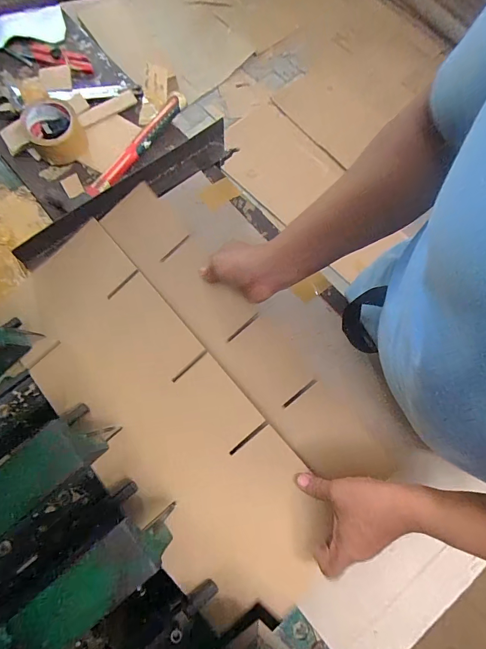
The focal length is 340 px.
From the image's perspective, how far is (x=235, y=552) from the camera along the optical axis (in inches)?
17.83

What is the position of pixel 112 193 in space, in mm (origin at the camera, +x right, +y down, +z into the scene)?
(-213, -212, 562)

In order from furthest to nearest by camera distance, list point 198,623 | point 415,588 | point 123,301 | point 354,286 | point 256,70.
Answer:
point 256,70 → point 123,301 → point 354,286 → point 415,588 → point 198,623

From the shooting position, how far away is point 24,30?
74.1 centimetres

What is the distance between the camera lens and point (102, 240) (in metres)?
0.598

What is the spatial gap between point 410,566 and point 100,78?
103.4cm

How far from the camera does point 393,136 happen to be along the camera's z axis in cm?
40.8

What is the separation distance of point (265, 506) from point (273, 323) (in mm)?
284

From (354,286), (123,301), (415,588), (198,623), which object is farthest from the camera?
(123,301)

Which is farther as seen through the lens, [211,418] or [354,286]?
[211,418]

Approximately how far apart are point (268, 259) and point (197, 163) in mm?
302

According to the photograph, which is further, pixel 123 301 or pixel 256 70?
pixel 256 70

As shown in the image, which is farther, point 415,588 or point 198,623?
point 415,588

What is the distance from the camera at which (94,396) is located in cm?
67.7

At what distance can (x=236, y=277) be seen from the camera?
47.1cm

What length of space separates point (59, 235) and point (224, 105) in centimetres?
174.0

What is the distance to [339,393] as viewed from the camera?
0.533 meters

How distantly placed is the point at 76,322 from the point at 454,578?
74.3 centimetres

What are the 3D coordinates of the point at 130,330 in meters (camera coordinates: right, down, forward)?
(-0.234, 0.015, 0.699)

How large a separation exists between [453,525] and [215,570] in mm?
300

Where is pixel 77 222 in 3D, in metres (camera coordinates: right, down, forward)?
(-0.269, -0.163, 0.552)

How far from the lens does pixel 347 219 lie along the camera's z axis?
1.429ft

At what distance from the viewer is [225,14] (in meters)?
2.238
